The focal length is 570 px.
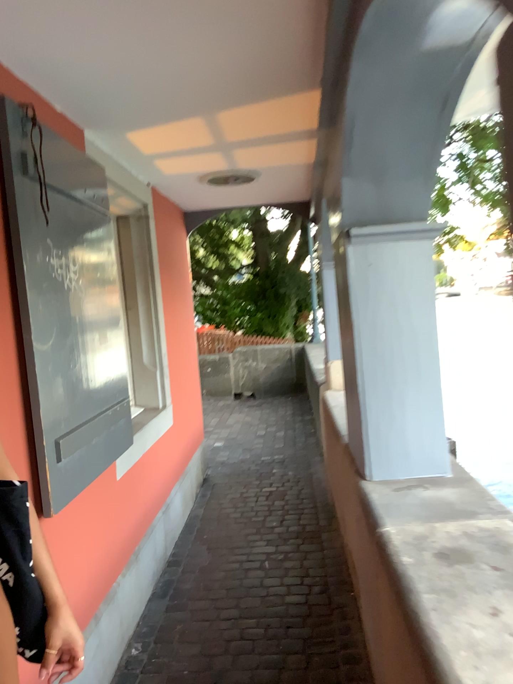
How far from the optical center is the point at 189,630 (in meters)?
2.44

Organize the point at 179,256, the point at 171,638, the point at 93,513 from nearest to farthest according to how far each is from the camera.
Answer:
the point at 93,513
the point at 171,638
the point at 179,256

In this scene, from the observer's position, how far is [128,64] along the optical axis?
5.95 ft

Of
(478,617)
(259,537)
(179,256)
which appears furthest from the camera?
(179,256)

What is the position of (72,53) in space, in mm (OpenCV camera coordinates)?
(-552, -848, 1710)

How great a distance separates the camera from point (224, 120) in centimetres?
246

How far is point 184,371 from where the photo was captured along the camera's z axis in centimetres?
420

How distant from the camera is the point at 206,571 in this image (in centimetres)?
294

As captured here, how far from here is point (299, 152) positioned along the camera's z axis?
3.04 metres

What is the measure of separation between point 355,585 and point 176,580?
3.03 feet

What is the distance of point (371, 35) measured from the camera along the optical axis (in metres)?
1.27

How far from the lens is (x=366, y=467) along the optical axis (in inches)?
86.4

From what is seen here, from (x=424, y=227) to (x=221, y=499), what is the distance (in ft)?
8.65

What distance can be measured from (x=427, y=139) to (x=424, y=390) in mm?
874

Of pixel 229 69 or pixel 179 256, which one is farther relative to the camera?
pixel 179 256

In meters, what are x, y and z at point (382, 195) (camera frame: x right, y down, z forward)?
(0.44, -0.48, 1.97)

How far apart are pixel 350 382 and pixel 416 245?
689 millimetres

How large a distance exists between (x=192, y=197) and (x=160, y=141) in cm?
155

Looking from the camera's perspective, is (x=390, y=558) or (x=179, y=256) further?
(x=179, y=256)

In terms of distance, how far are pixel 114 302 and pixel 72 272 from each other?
54cm

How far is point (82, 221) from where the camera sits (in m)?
2.11

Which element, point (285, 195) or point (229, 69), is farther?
point (285, 195)

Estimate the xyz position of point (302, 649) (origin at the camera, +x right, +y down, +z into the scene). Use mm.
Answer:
(186, 1256, 2262)
